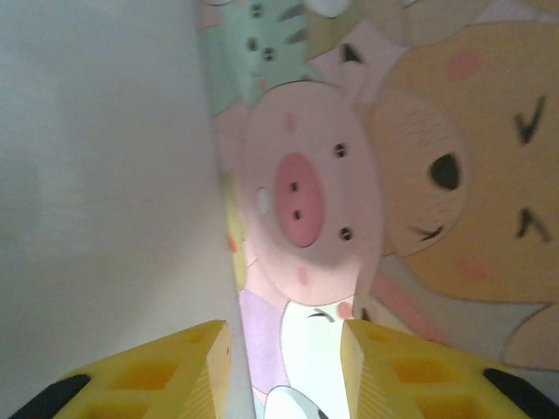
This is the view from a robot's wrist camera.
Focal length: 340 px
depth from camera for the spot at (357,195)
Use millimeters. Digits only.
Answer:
87
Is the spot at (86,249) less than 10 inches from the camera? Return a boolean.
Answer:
True
